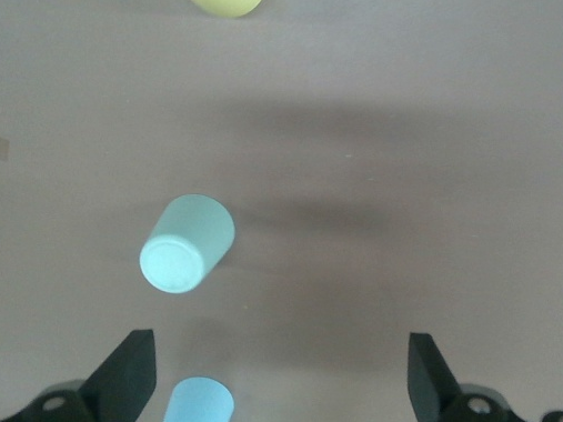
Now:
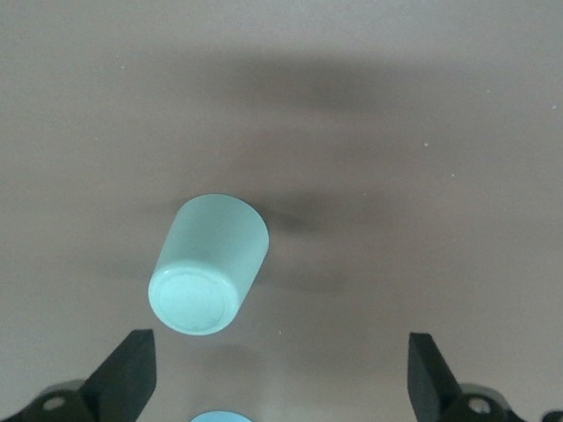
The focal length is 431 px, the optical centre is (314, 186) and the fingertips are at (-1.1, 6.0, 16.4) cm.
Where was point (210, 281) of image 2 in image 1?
[186, 252]
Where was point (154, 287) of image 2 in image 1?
[144, 253]
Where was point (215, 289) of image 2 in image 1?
[189, 258]
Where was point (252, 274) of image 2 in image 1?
[219, 255]
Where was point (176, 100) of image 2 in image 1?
[166, 126]
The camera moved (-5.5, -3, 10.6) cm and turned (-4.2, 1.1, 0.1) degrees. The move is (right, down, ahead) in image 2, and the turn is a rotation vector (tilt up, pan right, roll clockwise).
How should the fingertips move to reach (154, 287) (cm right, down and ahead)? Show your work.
Same point in image 1: (144, 253)
Lens distortion: small
Corrected for the turn = (144, 253) rotated by (4.2, -1.1, -0.1) degrees = (136, 222)
Disparity in y = 222 - 287 = -65 px
Pixels from centre = 222 - 186 = 36 px
Depth = (focal length × move down - pixels from centre × move ahead) / disparity = (431 × (-3) - 36 × 10.6) / (-65) = (-1293 - 381.6) / (-65) = -1674.6 / (-65) = 25.8 cm
Right of the camera = (x - centre x) × depth / focal length = (154 - 314) × 25.8 / 431 = -9.6 cm
Down from the camera = (y - centre y) × depth / focal length = (287 - 186) × 25.8 / 431 = 6.0 cm
Offset = (right, down, depth) - fingertips = (-9.6, 6.0, 25.8) - (-1.1, 6.0, 16.4) = (-8.5, 0.0, 9.4) cm
Would closing now pinch that exact spot? no
